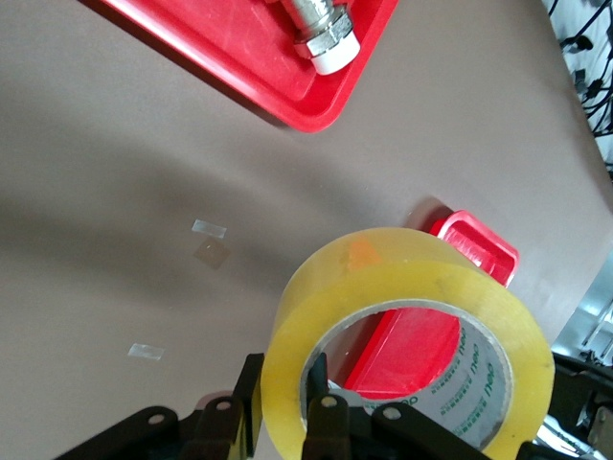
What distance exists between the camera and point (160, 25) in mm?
239

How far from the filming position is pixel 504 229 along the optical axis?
63.3 centimetres

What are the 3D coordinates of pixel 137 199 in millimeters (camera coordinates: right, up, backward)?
(-138, 28, -297)

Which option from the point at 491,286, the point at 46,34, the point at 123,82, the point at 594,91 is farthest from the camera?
the point at 594,91

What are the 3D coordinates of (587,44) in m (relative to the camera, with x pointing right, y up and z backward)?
(0.416, 0.283, -0.551)

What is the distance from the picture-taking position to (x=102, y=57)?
251mm

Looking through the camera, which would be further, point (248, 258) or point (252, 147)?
point (248, 258)

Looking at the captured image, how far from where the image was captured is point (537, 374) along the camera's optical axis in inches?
5.18

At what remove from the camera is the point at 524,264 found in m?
0.729

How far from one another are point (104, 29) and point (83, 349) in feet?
0.833

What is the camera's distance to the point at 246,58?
0.301m

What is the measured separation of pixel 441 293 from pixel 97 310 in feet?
0.966

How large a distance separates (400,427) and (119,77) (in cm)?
27.9

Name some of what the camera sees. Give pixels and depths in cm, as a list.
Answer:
- tape [402,287]: 12.5 cm

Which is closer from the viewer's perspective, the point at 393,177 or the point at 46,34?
the point at 46,34

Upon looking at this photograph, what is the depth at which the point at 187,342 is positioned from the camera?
1.220 feet

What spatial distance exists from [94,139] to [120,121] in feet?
0.074

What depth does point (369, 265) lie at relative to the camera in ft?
0.410
